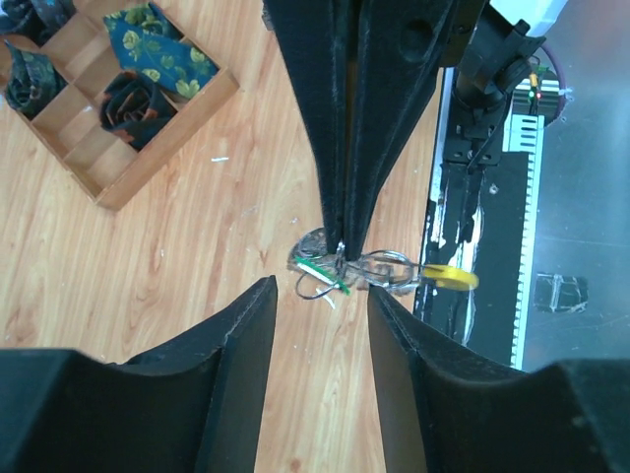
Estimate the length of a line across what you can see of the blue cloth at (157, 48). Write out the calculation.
Actual size ≈ 8.3 cm
Opposite edges: (137, 69), (177, 29)
Size in the image = √((177 - 137)² + (69 - 29)²) = 57 px
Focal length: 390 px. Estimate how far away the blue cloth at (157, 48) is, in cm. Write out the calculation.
Depth = focal length · actual size / size in the image = 390 · 8.3 / 57 = 56.8 cm
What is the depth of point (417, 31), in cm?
9.1
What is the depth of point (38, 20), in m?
0.57
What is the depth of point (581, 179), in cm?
47.1
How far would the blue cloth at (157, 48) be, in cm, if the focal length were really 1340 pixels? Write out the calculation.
Depth = focal length · actual size / size in the image = 1340 · 8.3 / 57 = 195.1 cm
